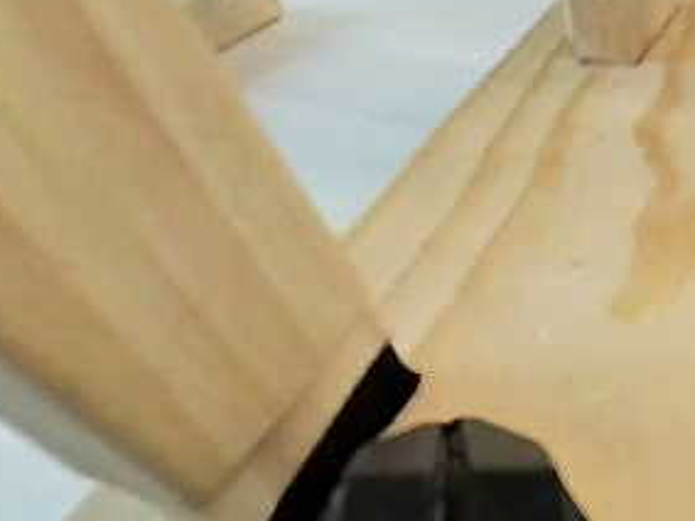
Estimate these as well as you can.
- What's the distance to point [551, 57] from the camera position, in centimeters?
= 19.0
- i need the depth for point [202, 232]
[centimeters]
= 7.9
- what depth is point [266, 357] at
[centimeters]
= 8.8
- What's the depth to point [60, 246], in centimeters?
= 6.9
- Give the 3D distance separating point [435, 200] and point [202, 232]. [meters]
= 0.078
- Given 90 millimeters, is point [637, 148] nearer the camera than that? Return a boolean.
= false
